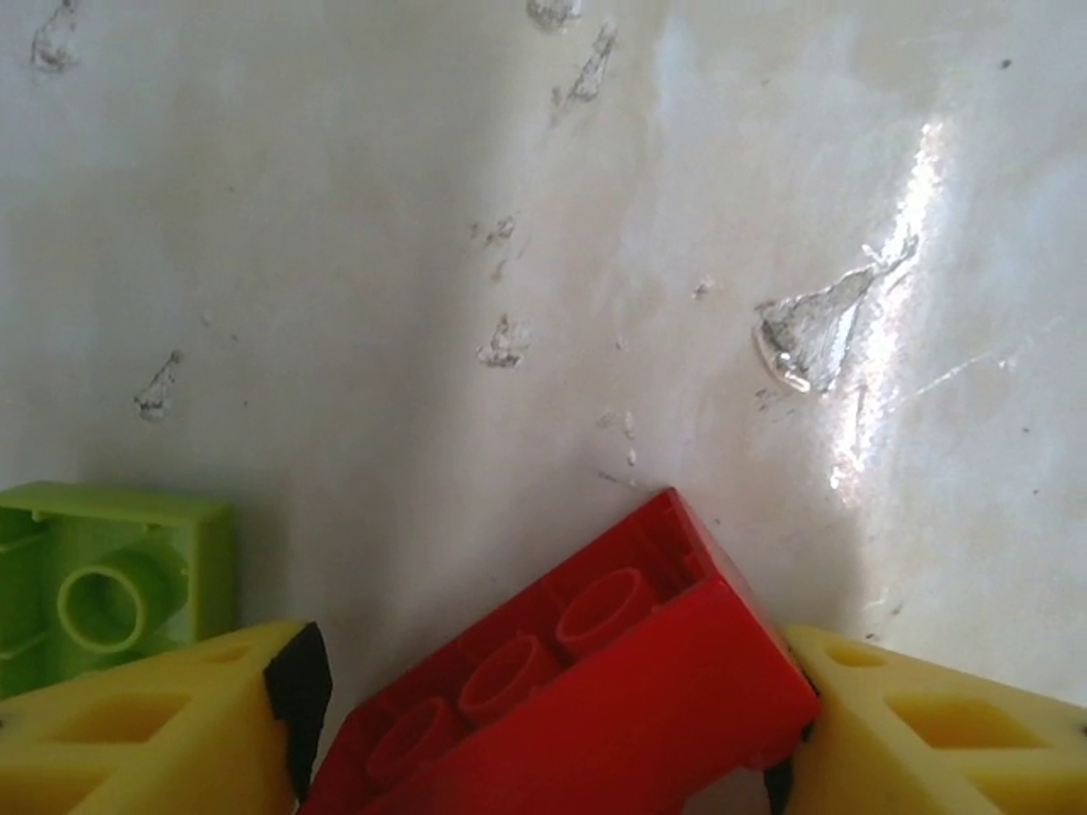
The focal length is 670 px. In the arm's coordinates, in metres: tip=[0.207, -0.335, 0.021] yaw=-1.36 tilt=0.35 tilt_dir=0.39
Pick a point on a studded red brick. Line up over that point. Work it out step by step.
Studded red brick: pixel (580, 696)
Where the gripper would land: (537, 656)
Offset right in the picture ≈ 0.006 m
Offset up in the picture ≈ 0.008 m (measured parallel to the ground, though from here the point appears below the landing spot)
Picture right, in the arm's axes = (cos(yaw), sin(yaw)) = (cos(-1.36), sin(-1.36)) = (0.209, -0.978)
Picture up, in the arm's axes = (-sin(yaw), cos(yaw)) = (0.978, 0.209)
Move = offset right × picture right + offset up × picture up = 0.006 × (0.209, -0.978) + 0.008 × (0.978, 0.209) = (0.009, -0.004) m
Target = tip + move = (0.207, -0.335) + (0.009, -0.004) = (0.216, -0.339) m
Distance to move = √(0.009² + (-0.004)²) = 0.010 m
Lined up already (within 0.02 m)? 0.010 < 0.02, so yes
